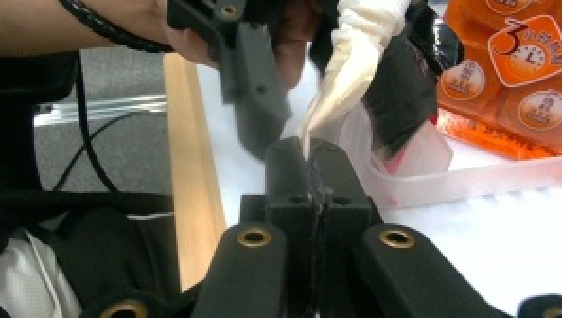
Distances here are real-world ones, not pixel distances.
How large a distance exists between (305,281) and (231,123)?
1.111ft

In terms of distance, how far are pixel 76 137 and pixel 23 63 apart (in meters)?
1.01

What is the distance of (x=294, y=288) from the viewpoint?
8.2cm

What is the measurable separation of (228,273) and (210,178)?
317mm

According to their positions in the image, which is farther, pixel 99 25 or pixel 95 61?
pixel 95 61

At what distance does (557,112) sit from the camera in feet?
1.17

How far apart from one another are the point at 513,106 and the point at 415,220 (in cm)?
13.8

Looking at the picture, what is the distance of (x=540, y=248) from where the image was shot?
0.33 m

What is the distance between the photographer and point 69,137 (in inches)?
51.78

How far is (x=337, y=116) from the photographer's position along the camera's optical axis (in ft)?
0.34

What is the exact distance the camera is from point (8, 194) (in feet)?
1.09

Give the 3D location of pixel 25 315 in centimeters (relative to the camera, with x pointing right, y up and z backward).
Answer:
(-18.2, -11.2, -28.3)

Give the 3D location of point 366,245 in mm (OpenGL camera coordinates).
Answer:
(15, -15, -72)

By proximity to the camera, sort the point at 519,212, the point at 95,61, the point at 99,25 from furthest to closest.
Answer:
the point at 95,61
the point at 519,212
the point at 99,25

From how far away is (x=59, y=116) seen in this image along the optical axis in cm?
138.0

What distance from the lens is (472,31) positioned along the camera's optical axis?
14.16 inches

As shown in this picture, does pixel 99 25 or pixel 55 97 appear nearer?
pixel 99 25

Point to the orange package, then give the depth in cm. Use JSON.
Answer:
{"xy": [553, 52], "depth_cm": 34.0}
